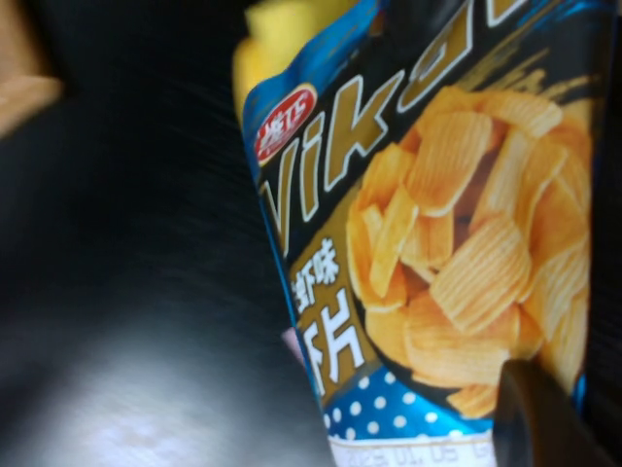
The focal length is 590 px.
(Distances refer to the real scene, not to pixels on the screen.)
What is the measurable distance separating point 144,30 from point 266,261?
0.469 feet

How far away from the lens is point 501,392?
0.114 meters

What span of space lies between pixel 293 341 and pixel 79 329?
0.427ft

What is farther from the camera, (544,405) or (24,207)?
(24,207)

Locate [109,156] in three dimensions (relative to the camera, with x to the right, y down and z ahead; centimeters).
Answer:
(-11.3, -5.1, 33.6)

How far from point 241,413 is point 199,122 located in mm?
161

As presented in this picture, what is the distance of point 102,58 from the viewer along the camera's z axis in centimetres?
33.2

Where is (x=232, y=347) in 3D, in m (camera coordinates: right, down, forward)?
(-0.042, 0.056, 0.324)

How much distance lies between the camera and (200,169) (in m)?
0.323

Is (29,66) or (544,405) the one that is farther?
(29,66)

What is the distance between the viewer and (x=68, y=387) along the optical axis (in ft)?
1.152

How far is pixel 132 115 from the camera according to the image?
33.1 centimetres

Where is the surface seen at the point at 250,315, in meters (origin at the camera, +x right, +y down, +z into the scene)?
(-0.032, 0.038, 0.320)

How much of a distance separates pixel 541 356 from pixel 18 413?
0.340 meters

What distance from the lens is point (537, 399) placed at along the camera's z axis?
9.6cm

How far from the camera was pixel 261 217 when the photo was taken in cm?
31.5

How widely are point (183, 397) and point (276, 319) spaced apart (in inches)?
2.83

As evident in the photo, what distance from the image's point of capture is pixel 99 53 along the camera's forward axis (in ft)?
1.091

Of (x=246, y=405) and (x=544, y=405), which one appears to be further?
(x=246, y=405)

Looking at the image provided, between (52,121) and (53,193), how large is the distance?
41 millimetres

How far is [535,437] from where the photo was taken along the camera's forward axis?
0.285ft
